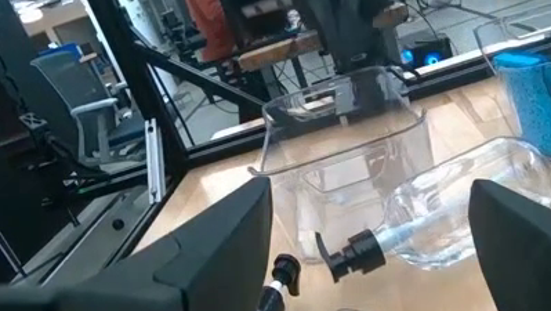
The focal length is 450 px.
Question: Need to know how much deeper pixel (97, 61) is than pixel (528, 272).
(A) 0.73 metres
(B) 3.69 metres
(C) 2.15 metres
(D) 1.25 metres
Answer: B

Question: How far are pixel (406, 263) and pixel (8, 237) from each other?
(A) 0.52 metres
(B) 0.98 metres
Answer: B

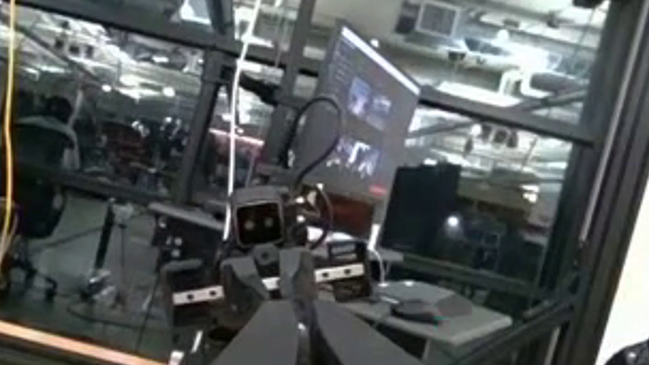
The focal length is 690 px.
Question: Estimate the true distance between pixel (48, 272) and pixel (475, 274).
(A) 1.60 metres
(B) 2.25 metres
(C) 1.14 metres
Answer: B

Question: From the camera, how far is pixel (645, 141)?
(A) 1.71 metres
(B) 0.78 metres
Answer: B

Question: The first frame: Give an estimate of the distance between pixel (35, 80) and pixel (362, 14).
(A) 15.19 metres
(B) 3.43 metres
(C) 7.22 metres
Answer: B

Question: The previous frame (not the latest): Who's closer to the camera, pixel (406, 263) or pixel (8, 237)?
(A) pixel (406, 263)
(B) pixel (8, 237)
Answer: A

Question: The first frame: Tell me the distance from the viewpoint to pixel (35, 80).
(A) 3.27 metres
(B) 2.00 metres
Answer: A

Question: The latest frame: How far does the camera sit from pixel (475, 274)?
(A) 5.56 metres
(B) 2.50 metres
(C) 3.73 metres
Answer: C

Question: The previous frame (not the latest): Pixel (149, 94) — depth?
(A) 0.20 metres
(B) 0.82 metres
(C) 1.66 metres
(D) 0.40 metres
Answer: B

